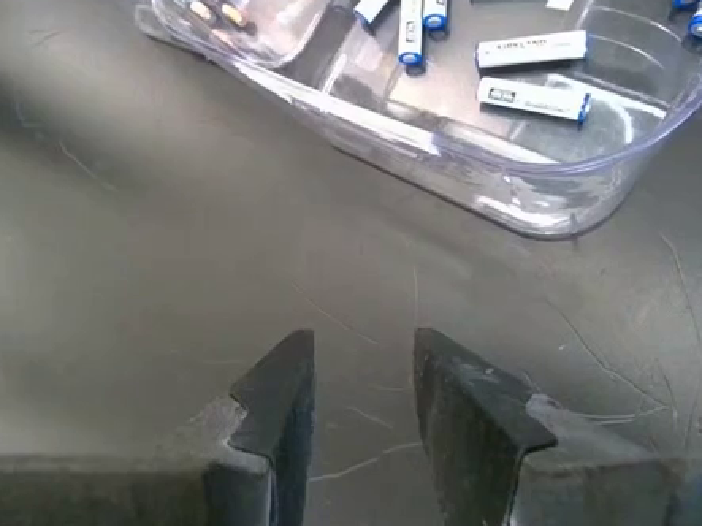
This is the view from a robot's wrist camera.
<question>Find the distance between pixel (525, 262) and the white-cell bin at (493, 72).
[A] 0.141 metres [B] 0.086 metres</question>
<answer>[B] 0.086 metres</answer>
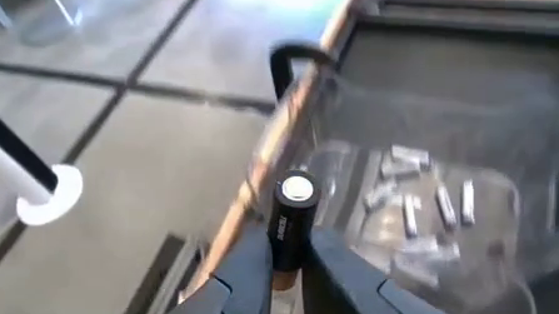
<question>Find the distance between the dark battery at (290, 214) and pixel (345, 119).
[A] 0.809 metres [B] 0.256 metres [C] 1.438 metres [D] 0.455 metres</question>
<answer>[D] 0.455 metres</answer>
